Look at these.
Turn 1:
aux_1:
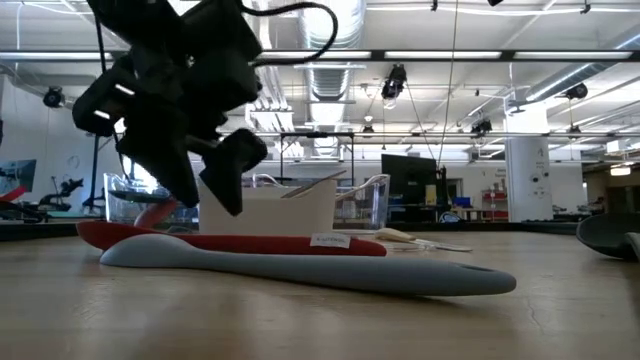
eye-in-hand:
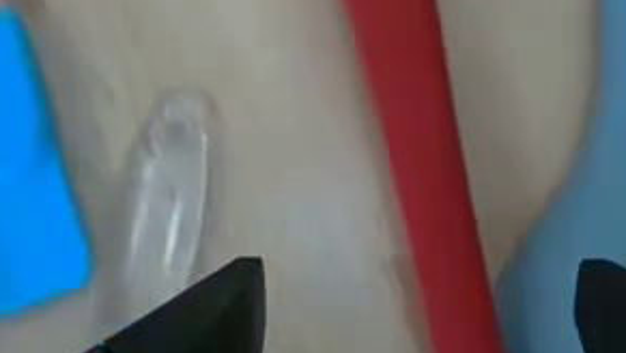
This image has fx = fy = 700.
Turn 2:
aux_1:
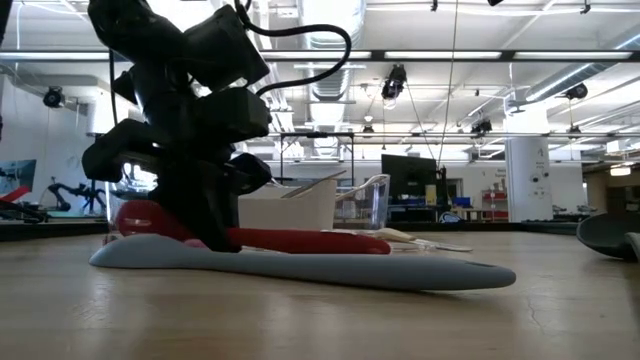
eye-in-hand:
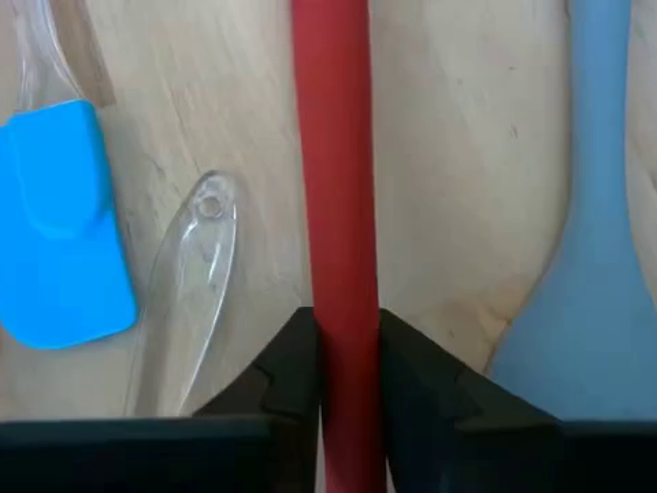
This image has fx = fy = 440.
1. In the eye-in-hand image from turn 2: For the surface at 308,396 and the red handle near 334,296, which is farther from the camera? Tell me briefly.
The red handle near 334,296 lies farther out.
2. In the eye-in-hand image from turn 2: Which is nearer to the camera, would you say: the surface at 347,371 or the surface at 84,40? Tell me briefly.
Pretty sure it's the surface at 347,371.
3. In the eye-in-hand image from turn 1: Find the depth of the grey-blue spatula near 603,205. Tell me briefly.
I'd say 15.1 cm.
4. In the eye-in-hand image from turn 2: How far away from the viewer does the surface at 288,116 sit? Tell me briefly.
I'd estimate 11.1 cm.
